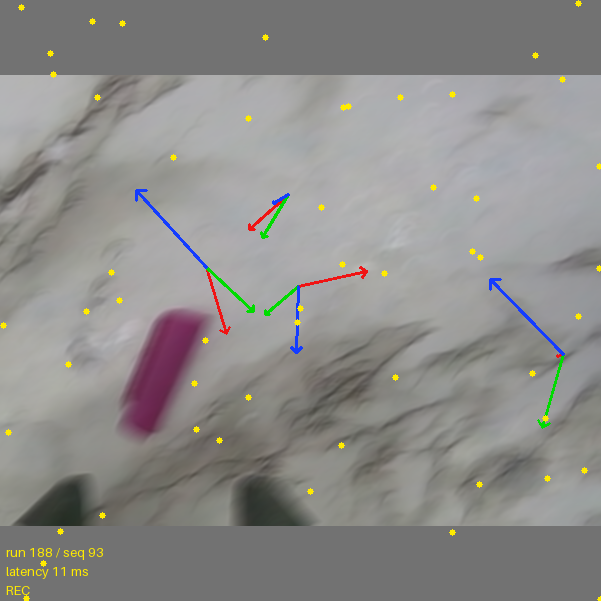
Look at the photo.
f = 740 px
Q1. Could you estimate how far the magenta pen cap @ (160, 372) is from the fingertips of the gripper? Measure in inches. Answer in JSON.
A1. {"result_in": 3.5}

